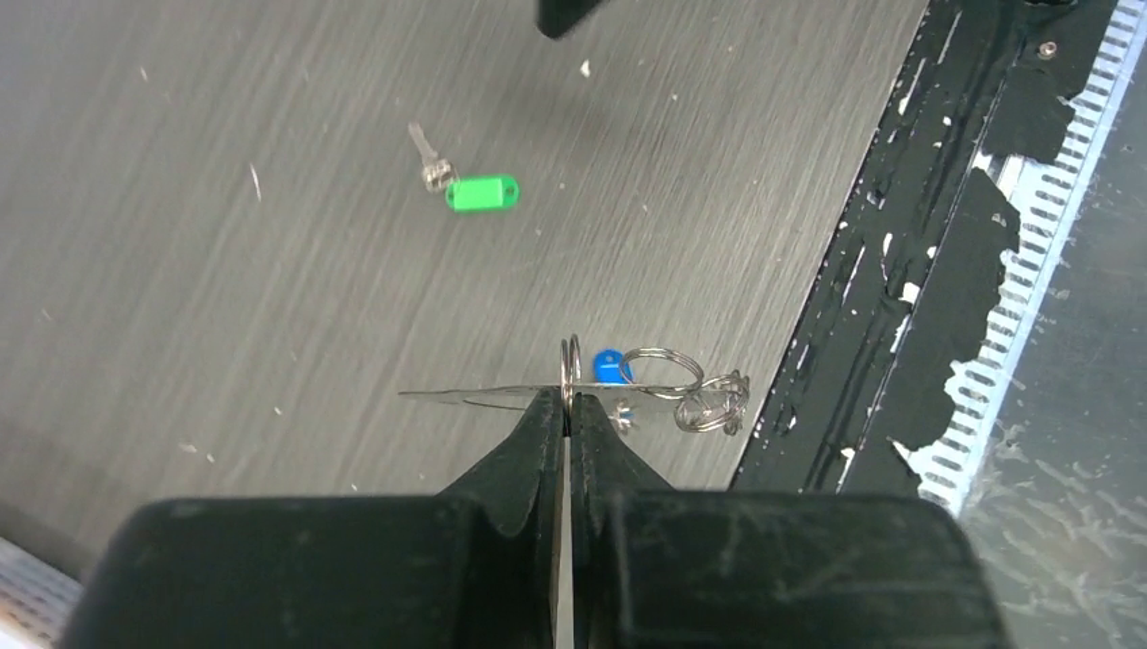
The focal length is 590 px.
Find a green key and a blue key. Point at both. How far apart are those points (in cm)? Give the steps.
Green key: pixel (483, 192), depth ≈ 38.5 cm
Blue key: pixel (607, 368), depth ≈ 36.9 cm
Gap in the image plane ≈ 14.0 cm
Depth gap = 38.5 - 36.9 = 1.6 cm
Distance = √(gap in the image plane² + depth gap²) = √(14.0² + 1.6²) = 14.1 cm
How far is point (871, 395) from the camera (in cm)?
35.4
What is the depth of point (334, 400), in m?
0.384
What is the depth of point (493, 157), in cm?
39.2
